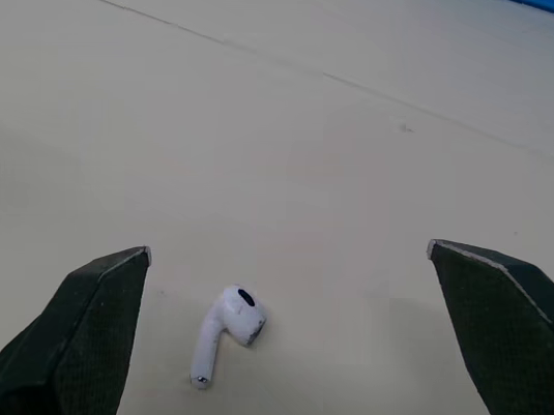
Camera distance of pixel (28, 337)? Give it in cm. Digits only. 5.9
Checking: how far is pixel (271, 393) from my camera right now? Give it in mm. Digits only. 111
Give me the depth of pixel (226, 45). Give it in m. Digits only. 0.246
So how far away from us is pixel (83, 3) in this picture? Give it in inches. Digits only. 10.2
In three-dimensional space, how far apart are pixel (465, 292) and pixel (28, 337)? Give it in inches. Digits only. 3.3
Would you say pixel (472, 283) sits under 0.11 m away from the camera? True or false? true
